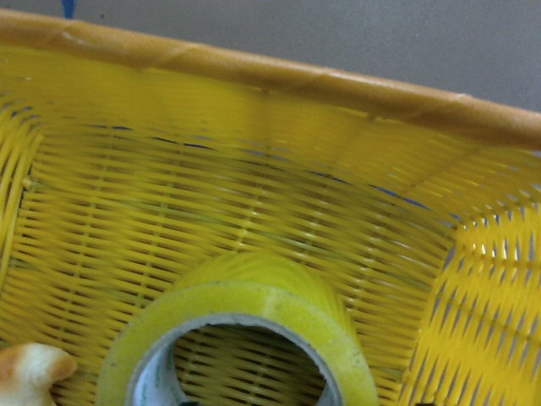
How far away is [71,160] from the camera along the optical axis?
19.9 centimetres

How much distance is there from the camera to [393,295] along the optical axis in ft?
0.614

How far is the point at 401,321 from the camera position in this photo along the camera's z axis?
188mm

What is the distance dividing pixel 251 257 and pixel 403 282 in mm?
74

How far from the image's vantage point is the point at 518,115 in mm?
125

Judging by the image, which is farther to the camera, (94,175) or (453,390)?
(94,175)

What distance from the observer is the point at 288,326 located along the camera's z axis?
139 millimetres

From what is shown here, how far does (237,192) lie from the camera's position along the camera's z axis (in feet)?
0.630

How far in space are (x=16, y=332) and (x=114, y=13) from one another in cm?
17.7

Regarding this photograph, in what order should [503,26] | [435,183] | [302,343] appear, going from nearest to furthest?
[302,343]
[435,183]
[503,26]

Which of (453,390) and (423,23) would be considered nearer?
(453,390)

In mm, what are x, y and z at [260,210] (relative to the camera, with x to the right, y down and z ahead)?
(-5, 4, 191)

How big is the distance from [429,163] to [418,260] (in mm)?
54

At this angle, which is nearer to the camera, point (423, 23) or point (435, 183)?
point (435, 183)

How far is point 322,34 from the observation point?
0.195 meters

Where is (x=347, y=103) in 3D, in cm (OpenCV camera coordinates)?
(2.6, -3.3, 13.2)

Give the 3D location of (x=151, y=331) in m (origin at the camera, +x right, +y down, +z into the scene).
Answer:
(-0.044, 0.048, 0.143)

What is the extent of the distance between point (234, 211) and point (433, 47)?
0.125 m

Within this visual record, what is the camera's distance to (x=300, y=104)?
13.8 centimetres

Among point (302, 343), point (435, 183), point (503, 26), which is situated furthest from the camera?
point (503, 26)

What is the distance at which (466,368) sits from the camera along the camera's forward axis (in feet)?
0.539

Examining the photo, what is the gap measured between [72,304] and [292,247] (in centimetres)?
11.7

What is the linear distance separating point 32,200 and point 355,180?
0.545 feet
